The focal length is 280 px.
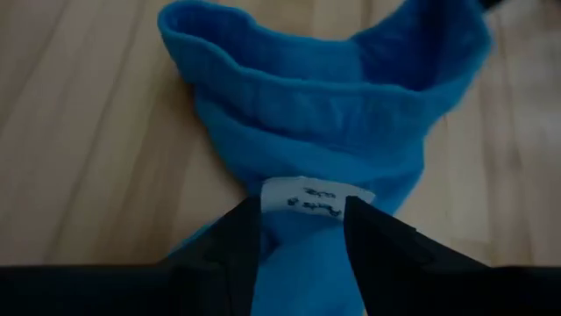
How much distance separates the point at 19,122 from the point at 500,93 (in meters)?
0.395

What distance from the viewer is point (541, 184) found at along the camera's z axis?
0.898 ft

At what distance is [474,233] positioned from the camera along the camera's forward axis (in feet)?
0.752

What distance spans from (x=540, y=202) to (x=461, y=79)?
221 mm

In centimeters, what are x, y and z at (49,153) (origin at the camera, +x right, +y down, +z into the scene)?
(-12.1, -0.4, 14.6)

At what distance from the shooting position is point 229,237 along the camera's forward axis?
7.1 centimetres

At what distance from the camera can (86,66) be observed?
163 mm

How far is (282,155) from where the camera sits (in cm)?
15.3

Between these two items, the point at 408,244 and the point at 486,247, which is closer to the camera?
the point at 408,244

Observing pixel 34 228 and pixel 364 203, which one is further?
pixel 34 228

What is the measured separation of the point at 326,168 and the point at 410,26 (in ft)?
0.348

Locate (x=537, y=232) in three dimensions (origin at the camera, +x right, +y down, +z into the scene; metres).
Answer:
(0.231, 0.065, 0.254)

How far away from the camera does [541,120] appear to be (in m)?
0.303

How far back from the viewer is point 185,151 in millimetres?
169

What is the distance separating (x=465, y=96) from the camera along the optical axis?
0.271 meters

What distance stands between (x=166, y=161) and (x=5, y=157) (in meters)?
0.075

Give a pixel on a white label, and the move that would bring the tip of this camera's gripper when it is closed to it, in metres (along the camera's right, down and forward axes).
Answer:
(316,197), offset (0.007, 0.000, 0.038)

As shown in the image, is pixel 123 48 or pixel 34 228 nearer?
pixel 34 228
